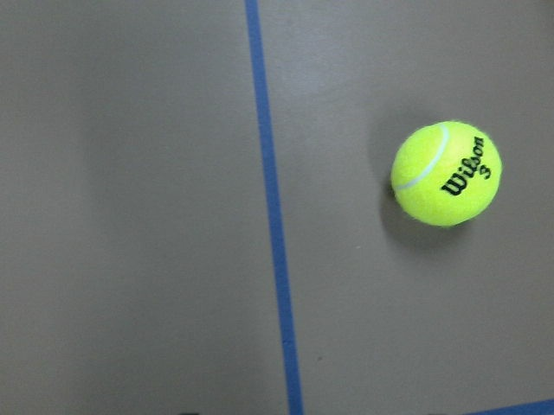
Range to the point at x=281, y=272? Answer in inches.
11.2 inches
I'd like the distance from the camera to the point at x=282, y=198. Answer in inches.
11.5 inches
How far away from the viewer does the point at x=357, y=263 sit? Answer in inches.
11.3 inches
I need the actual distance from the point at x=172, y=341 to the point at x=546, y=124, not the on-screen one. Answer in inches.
12.6 inches
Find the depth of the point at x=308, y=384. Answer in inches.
10.8 inches
